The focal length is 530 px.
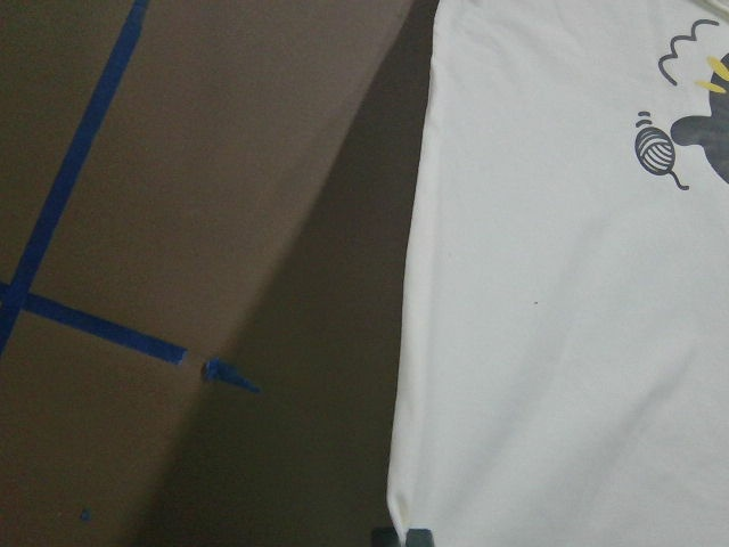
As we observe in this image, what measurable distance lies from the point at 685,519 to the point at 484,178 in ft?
0.726

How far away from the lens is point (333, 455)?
0.976 ft

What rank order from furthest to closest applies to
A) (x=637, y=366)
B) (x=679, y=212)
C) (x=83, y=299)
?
(x=679, y=212) > (x=637, y=366) > (x=83, y=299)

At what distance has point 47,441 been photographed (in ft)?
0.909

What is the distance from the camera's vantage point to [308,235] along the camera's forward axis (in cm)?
30.0

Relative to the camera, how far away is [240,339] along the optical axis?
0.294 meters

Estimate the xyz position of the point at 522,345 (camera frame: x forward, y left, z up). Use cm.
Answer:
(28.8, -8.5, -3.8)

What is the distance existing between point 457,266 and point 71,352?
214mm

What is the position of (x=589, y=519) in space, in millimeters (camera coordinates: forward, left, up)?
(280, -119, -128)

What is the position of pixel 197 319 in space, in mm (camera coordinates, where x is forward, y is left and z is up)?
(291, 92, -24)

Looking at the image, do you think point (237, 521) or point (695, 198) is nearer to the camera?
point (237, 521)

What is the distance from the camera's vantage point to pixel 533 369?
0.939 feet

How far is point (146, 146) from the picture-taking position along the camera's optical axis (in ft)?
0.944

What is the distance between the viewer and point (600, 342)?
0.987ft

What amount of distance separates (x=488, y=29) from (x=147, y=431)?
0.296m

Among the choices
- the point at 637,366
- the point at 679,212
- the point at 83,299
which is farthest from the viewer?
the point at 679,212

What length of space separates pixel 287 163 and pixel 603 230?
0.624 ft

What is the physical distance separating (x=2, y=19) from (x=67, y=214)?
0.108 metres

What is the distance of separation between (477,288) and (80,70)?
9.70 inches

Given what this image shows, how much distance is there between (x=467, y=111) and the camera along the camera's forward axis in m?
0.298

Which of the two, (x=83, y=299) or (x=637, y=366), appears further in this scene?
(x=637, y=366)

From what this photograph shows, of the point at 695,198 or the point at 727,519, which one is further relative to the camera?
the point at 695,198

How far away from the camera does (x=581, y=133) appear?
311 millimetres
